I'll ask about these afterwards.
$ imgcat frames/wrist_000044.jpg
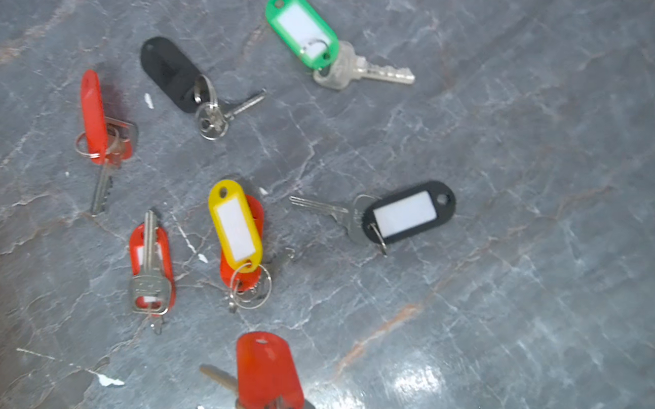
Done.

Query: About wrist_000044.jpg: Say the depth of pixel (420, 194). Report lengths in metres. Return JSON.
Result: {"answer_m": 0.188}
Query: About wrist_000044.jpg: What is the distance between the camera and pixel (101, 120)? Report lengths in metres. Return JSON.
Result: {"answer_m": 0.166}
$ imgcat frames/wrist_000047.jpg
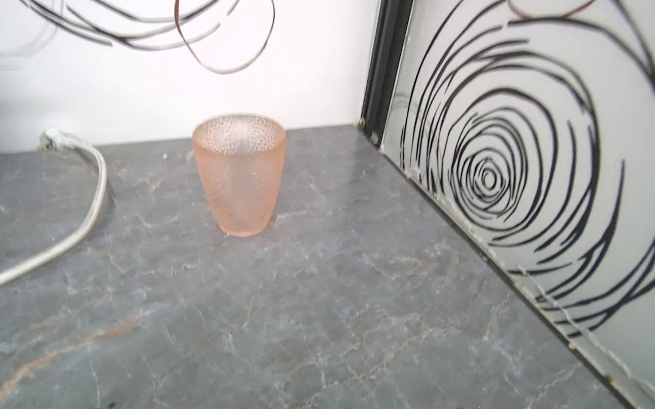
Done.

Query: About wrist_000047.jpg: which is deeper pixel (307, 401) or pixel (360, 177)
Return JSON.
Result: {"answer": "pixel (360, 177)"}
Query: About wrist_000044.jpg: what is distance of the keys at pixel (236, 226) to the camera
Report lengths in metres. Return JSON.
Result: {"answer_m": 0.175}
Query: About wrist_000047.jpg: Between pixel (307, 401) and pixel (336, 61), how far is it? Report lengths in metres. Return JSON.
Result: {"answer_m": 0.431}
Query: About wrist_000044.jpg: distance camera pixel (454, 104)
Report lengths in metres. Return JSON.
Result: {"answer_m": 0.195}
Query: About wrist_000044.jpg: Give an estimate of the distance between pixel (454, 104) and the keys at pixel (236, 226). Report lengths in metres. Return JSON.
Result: {"answer_m": 0.130}
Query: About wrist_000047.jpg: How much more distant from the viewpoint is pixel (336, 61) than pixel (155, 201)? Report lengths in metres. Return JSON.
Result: {"answer_m": 0.189}
